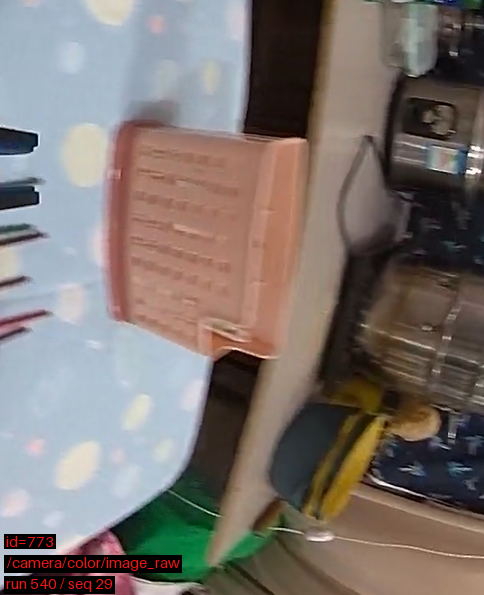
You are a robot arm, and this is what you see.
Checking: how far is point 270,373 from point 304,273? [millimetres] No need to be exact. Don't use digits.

one hundred sixty-one millimetres

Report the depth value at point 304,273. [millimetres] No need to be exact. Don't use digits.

seven hundred seventy millimetres

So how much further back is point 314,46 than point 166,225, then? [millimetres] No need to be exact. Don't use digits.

three hundred fifty-four millimetres

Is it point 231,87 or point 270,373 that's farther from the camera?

point 270,373

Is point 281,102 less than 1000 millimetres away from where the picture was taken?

yes

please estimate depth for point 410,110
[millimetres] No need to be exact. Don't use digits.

eight hundred seventy-eight millimetres

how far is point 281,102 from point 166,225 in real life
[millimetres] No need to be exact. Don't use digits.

five hundred five millimetres

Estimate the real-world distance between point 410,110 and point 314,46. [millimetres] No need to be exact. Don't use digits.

two hundred thirty-eight millimetres

